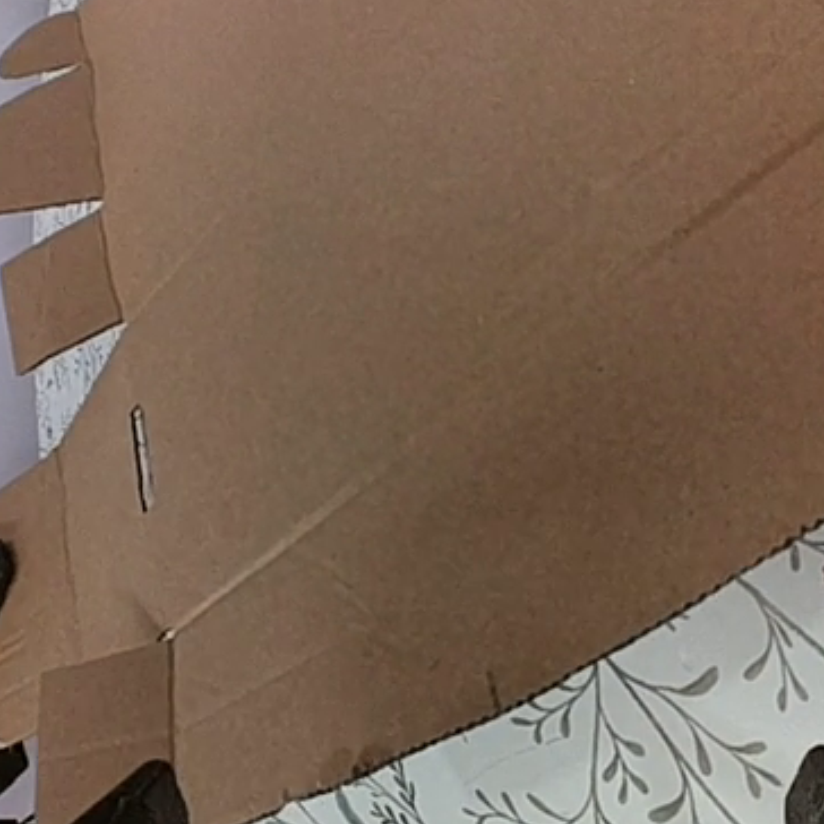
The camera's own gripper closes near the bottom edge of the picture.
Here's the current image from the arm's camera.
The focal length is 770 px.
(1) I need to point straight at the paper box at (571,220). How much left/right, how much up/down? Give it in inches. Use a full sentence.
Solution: Depth aside, aligning with the paper box needs a move of 0.5 in right and 2.5 in up.
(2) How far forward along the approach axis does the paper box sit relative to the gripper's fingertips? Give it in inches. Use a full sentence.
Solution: Along the tool axis, the paper box sits beyond the tool tip by 2.2 in.
